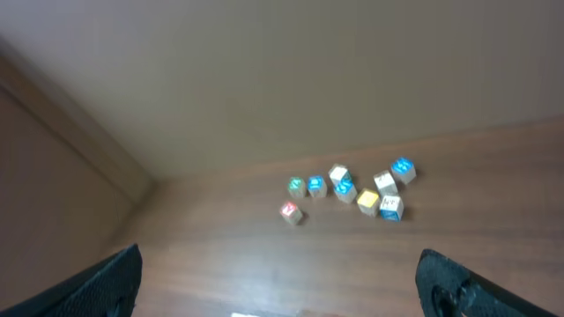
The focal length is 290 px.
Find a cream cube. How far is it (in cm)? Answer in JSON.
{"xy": [368, 198], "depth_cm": 51.1}
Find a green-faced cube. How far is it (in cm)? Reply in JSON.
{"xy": [296, 185], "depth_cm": 63.0}
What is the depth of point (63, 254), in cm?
81.7
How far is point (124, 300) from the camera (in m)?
0.085
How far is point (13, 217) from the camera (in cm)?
74.0
